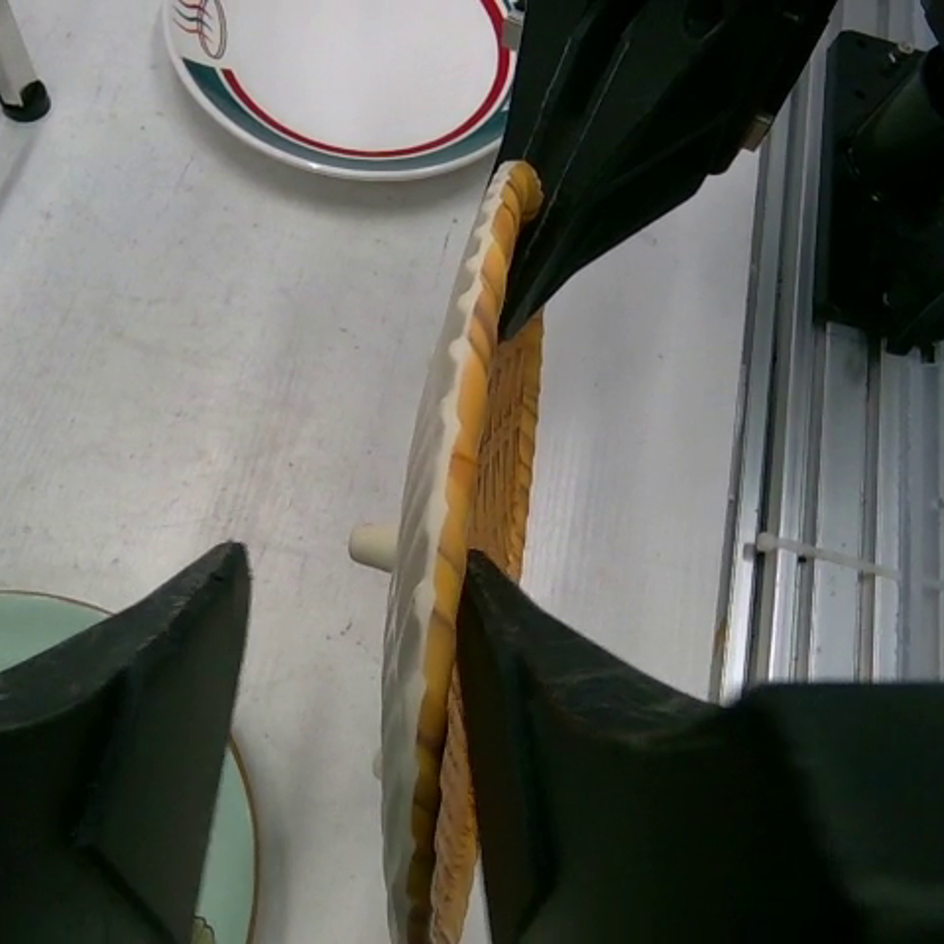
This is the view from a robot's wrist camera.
distance camera to the plate near column 360, row 89	40.0 centimetres
